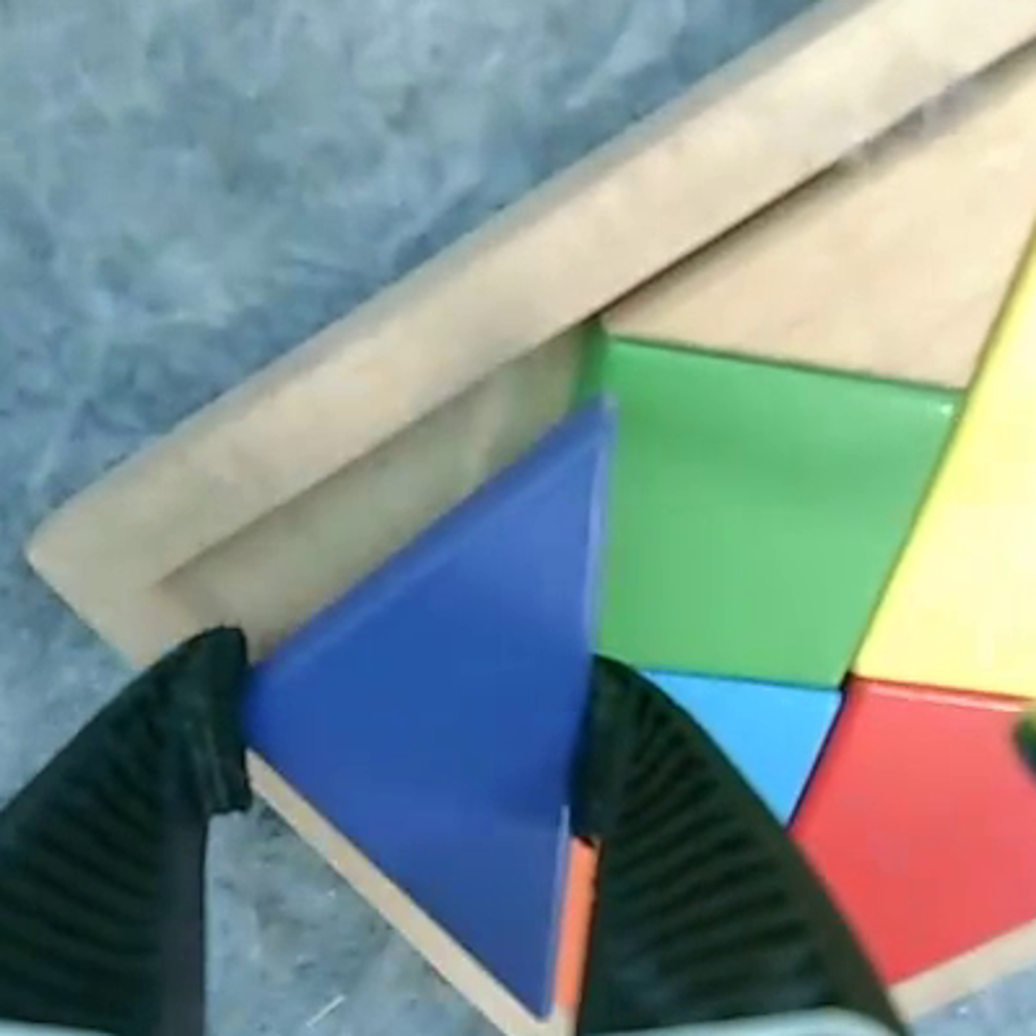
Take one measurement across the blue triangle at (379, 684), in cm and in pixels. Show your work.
True size ≈ 3.1 cm
Edges: (257, 670), (582, 709)
Size in the image = sqrt((582 - 257)^2 + (709 - 670)^2) = 327 px
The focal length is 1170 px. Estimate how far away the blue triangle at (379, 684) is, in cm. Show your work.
Distance = focal length * true size / size in the image = 1170 * 3.1 / 327 = 11.1 cm
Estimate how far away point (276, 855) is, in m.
0.144
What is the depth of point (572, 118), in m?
0.105
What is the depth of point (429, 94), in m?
0.103
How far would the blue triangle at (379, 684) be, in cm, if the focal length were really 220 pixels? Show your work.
Distance = focal length * true size / size in the image = 220 * 3.1 / 327 = 2.1 cm
